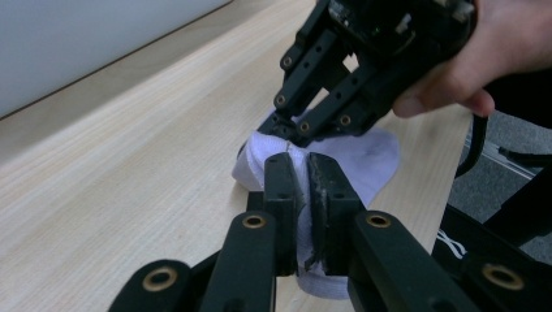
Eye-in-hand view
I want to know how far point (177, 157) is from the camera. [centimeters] Roughly 18.5 cm.
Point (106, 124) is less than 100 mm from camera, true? No.
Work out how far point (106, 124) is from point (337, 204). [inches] Roughly 6.9 in.
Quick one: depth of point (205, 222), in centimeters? Roughly 16.3 cm.
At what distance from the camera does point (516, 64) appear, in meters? Roughly 0.118 m.
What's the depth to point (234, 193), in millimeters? Roughly 178 mm.
